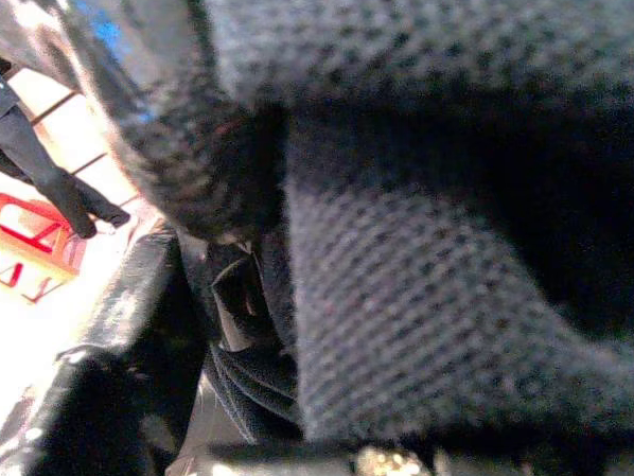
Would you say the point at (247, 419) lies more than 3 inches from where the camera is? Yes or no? Yes.
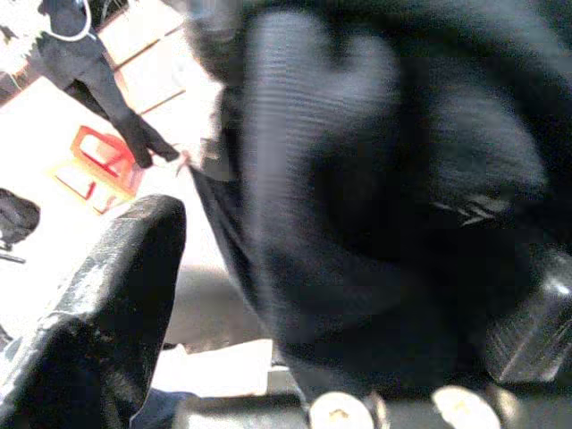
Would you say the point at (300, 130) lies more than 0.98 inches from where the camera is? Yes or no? Yes.
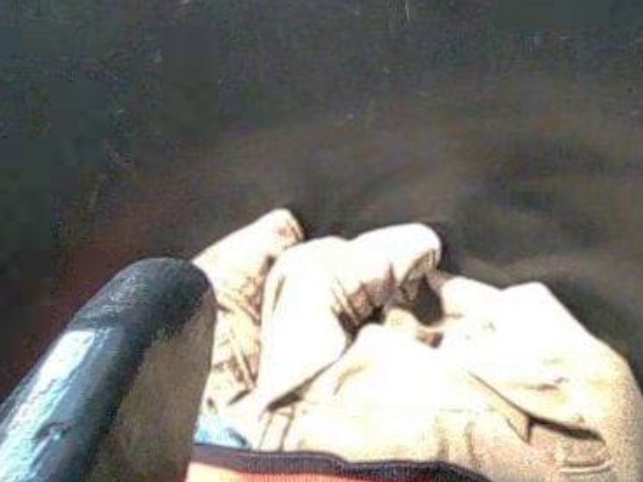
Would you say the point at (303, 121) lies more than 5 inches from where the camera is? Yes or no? Yes.
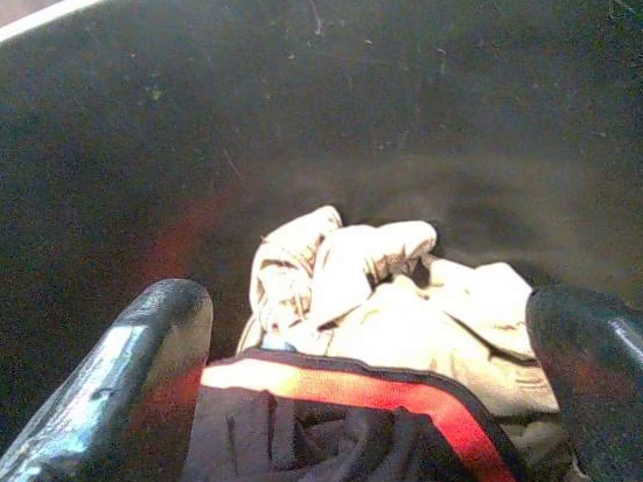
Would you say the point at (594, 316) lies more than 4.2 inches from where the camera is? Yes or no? No.
